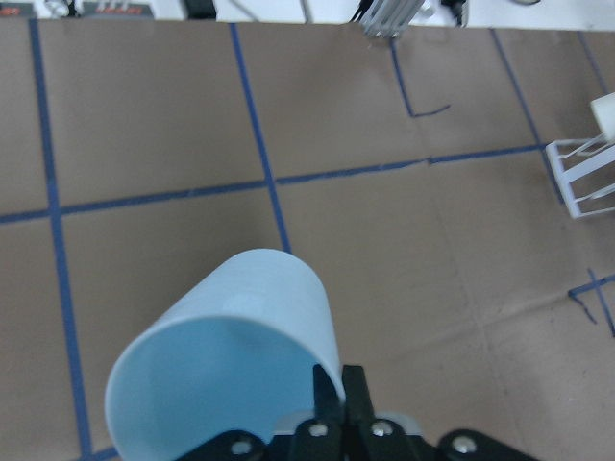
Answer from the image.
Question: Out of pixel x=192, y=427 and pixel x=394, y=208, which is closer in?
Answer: pixel x=192, y=427

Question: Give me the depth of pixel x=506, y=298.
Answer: roughly 58.3cm

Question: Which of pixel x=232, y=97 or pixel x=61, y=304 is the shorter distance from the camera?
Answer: pixel x=61, y=304

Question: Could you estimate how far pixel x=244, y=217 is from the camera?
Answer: roughly 50.5cm

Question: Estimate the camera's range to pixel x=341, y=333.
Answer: roughly 50.6cm

